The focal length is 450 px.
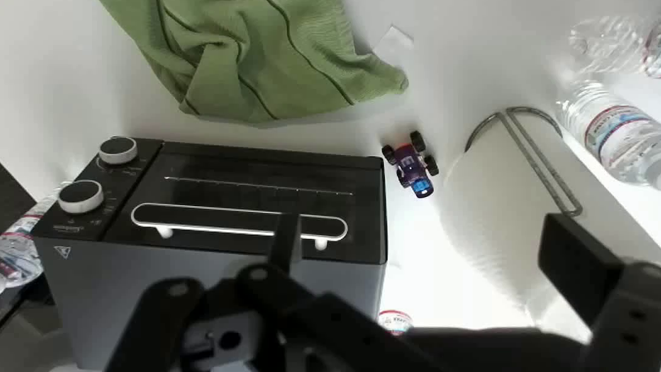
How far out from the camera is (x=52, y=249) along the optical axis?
45.2 centimetres

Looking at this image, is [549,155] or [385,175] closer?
[549,155]

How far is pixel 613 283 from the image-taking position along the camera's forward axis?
0.120 m

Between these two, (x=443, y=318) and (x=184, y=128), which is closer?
(x=184, y=128)

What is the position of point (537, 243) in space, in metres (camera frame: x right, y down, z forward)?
(0.171, 0.048, 0.367)

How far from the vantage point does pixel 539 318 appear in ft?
1.142

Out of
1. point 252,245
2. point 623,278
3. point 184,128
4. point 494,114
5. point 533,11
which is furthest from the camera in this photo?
point 184,128

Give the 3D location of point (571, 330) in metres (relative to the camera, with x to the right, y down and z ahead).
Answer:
(0.190, 0.114, 0.351)

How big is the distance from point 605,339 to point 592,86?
51.5 cm

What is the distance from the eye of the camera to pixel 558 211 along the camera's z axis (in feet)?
1.215

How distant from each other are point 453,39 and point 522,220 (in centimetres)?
23.7

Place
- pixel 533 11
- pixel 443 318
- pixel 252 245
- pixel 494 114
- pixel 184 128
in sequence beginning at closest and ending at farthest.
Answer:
pixel 252 245 → pixel 533 11 → pixel 494 114 → pixel 184 128 → pixel 443 318

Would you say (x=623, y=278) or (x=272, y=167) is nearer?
(x=623, y=278)

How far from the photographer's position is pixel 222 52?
0.499 meters

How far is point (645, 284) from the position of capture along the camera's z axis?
0.360ft

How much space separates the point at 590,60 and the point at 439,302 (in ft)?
1.389

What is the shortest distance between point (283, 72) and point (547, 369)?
0.486m

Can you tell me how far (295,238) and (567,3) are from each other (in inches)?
19.57

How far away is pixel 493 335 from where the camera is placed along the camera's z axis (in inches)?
3.74

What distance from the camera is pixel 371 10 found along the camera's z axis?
1.670 ft

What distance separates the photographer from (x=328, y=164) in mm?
569

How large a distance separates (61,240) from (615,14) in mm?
634

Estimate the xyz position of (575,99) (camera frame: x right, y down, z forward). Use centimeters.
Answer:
(28.2, -10.0, 50.8)
